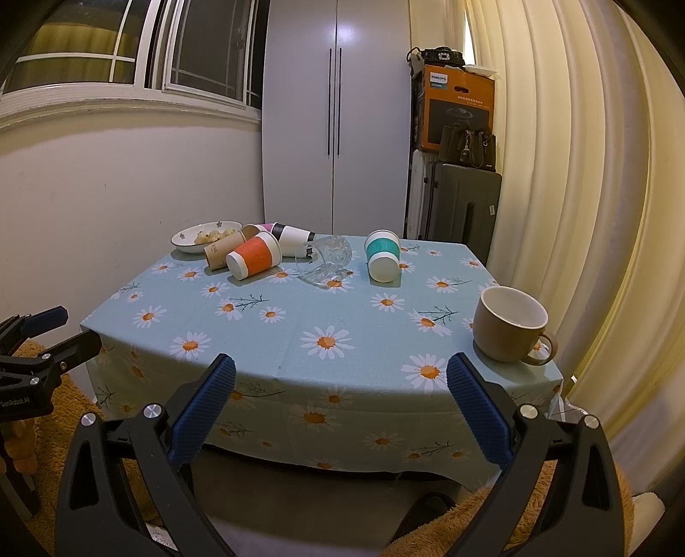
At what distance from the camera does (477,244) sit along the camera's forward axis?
1261 mm

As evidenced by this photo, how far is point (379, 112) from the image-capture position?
4.696 ft

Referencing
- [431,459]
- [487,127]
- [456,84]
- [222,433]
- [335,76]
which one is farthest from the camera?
[335,76]

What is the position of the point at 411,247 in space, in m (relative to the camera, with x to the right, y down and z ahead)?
(0.179, -0.092, 0.635)

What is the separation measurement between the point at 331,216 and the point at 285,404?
5.387 feet

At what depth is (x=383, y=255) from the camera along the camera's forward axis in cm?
45.0

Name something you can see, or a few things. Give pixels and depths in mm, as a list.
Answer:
- brown mug [510, 324]: 247 mm

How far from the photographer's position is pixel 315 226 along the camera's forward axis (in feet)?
6.09

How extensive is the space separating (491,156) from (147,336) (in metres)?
1.51

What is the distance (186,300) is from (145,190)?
0.65 meters

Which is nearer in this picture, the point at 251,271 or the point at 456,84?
the point at 251,271

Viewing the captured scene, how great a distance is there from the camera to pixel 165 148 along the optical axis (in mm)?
764

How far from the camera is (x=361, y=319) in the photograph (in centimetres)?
37.5

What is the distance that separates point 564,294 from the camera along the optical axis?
0.72 metres

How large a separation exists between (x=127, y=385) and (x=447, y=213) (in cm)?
140.3

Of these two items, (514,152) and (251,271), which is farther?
(514,152)

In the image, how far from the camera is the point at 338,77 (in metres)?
1.33

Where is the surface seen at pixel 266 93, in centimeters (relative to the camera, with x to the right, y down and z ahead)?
(-50.3, -132.0, 141.0)
